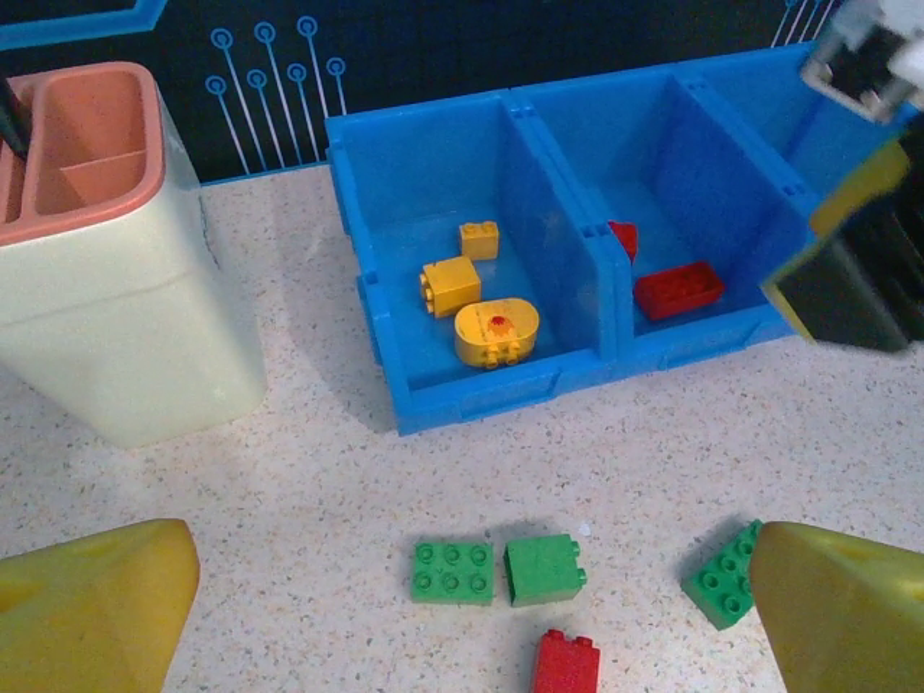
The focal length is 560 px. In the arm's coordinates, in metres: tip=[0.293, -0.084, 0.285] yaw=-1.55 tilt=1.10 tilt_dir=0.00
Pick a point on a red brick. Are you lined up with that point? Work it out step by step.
Red brick: pixel (566, 664)
Spot straight below the gripper: below the image
Offset right in the image ≈ 0.057 m
Offset up in the image ≈ 0.011 m
Image right, in the arm's axes = (cos(yaw), sin(yaw)) = (cos(-1.55), sin(-1.55)) = (0.021, -1.000)
Image up, in the arm's axes = (-sin(yaw), cos(yaw)) = (1.000, 0.021)
Move = offset right · image right + offset up · image up = 0.057 · (0.021, -1.000) + 0.011 · (1.000, 0.021) = (0.012, -0.057) m
Target = tip + move = (0.293, -0.084) + (0.012, -0.057) = (0.305, -0.141) m
Distance to move = √(0.012² + (-0.057)²) = 0.058 m
Lined up (within 0.02 m)? 0.058 ≥ 0.02, so no
